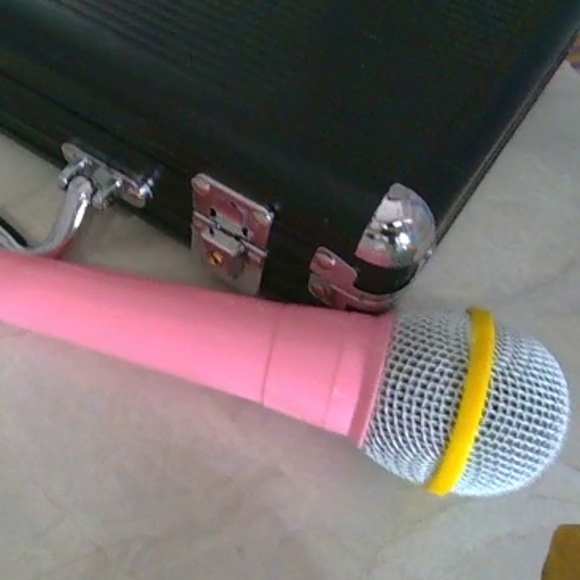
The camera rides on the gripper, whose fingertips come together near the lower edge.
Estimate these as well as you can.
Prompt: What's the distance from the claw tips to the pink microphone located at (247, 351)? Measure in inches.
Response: Around 3.3 inches to the pink microphone located at (247, 351).

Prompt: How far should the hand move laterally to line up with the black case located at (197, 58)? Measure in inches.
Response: Should be 0.4 inches left.

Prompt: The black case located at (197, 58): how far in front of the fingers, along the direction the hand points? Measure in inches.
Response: 5.3 inches.

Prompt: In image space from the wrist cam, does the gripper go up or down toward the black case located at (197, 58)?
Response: Shift up, then it points at the black case located at (197, 58).

